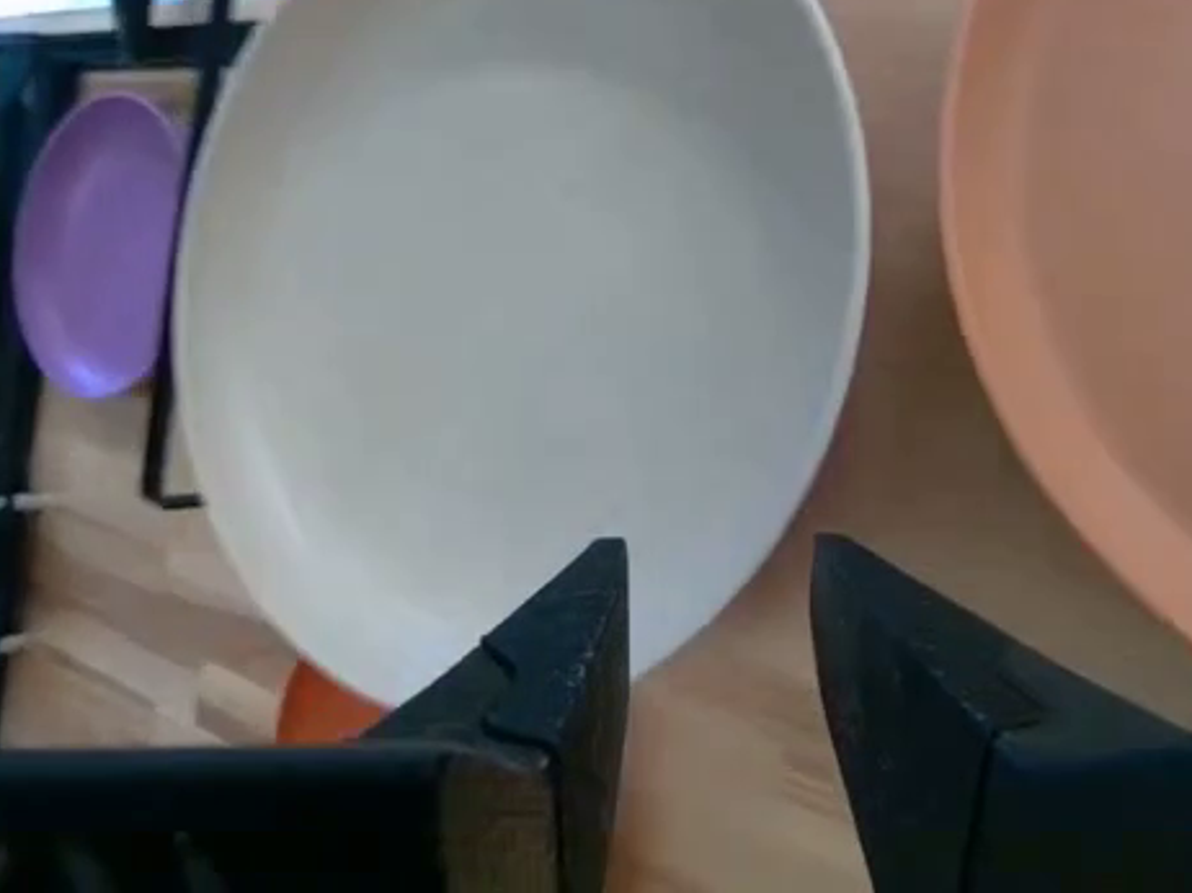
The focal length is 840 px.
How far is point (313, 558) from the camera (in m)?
0.234
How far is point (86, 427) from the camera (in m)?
0.581
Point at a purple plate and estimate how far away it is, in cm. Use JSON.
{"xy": [101, 187], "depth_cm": 57.3}
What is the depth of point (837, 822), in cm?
33.2
